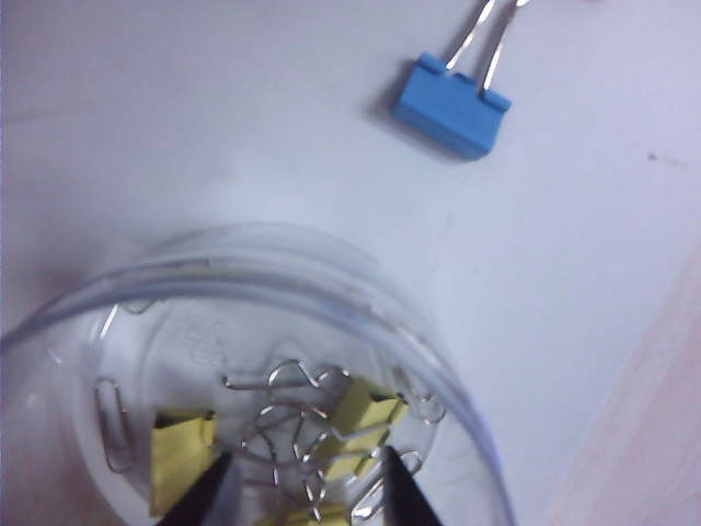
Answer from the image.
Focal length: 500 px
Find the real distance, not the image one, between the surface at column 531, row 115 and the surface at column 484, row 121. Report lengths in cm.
1.6cm
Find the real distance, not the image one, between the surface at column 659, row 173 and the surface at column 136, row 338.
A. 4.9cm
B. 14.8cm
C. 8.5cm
B.
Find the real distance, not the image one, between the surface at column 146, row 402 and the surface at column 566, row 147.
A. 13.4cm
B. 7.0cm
A.
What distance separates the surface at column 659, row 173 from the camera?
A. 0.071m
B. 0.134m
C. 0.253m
B.
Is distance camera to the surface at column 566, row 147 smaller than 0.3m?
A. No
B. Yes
B.
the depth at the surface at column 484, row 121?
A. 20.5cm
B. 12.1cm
B.
